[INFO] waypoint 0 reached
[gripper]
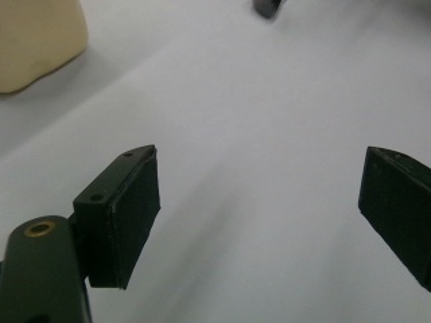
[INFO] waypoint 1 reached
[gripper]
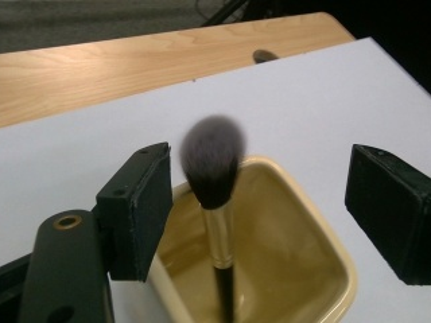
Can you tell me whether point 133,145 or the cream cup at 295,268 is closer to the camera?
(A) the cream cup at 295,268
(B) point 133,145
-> A
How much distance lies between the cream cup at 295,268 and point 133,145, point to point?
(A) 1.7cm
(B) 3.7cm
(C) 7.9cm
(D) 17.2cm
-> D
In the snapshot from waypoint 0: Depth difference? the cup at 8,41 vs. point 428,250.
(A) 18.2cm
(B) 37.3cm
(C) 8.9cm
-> C
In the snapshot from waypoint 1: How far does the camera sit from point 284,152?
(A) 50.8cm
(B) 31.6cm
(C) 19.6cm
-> B
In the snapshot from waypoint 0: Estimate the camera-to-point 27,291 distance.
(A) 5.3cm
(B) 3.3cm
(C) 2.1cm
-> A
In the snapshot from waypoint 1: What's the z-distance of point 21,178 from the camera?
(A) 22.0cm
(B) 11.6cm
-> A
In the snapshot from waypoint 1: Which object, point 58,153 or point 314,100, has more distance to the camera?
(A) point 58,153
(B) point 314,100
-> B
